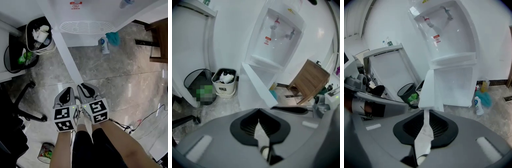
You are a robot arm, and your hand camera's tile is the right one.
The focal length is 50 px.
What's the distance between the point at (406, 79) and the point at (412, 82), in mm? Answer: 123 mm
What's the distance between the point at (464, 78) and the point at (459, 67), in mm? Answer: 95 mm
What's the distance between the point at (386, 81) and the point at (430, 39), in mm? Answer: 541 mm
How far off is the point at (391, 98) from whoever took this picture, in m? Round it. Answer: 0.52 m
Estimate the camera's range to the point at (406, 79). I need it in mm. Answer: 681 mm
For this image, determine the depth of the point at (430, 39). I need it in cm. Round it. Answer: 22 cm
